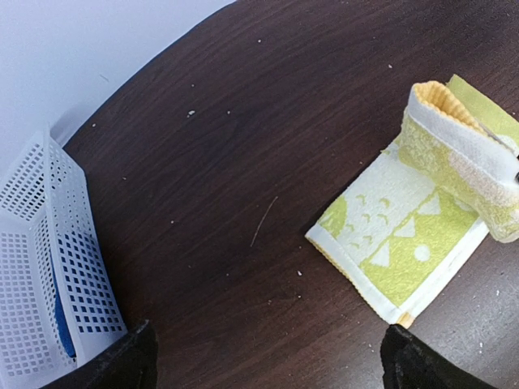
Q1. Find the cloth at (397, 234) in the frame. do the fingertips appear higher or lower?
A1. lower

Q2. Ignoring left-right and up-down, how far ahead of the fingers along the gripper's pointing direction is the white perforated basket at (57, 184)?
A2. 18.4 centimeters

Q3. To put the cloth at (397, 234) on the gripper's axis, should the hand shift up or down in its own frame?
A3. down

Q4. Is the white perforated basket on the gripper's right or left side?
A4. left

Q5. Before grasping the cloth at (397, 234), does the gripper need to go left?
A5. no

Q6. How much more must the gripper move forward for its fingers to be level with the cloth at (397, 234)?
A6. 12.8 centimeters

